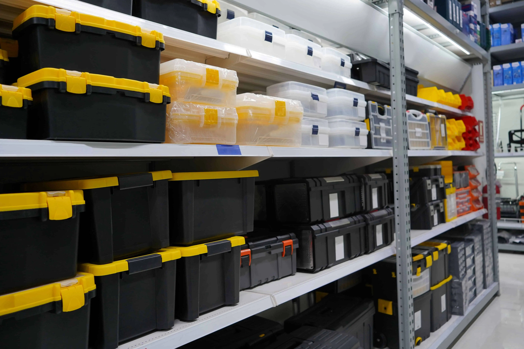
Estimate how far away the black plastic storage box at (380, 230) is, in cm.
227.9
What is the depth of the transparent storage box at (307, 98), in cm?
191.0
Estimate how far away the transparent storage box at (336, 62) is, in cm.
212.5
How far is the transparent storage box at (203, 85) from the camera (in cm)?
131.2
